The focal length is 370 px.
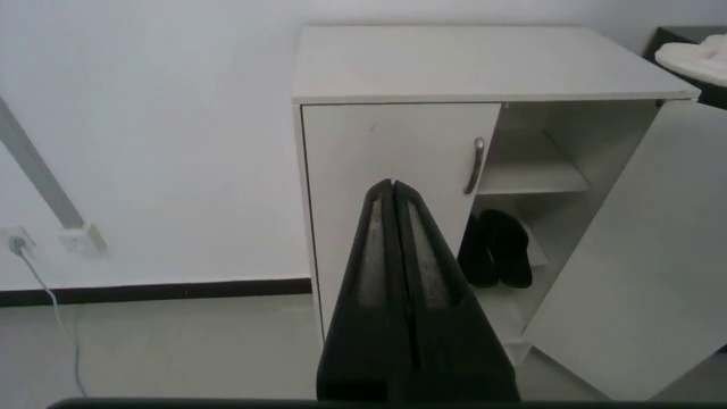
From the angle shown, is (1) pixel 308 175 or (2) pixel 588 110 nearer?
(1) pixel 308 175

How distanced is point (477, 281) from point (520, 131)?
313 millimetres

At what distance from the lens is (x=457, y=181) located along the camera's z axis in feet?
1.585

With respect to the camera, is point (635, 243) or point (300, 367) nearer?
point (635, 243)

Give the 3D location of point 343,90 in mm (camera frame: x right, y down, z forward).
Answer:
(-19, -125, 387)

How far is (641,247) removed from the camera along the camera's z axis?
0.554 metres

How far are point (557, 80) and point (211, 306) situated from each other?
96.0 centimetres

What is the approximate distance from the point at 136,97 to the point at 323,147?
43.2 centimetres

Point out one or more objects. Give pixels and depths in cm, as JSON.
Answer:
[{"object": "closed door", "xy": [343, 159], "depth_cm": 43.5}, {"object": "black slippers", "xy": [498, 248], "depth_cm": 74.9}, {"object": "open door", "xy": [636, 261], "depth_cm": 56.9}]

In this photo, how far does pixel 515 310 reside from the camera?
0.886 m

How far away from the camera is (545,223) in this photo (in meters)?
0.743

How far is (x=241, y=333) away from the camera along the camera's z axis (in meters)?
0.960

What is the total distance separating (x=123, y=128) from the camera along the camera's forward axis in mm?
679

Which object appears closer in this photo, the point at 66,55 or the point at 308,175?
the point at 308,175

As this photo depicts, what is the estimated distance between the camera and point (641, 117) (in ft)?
1.608

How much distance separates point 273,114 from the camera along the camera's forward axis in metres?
0.682

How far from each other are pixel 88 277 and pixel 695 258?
125.4cm

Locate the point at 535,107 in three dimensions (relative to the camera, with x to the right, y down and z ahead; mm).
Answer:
(340, -200, 719)
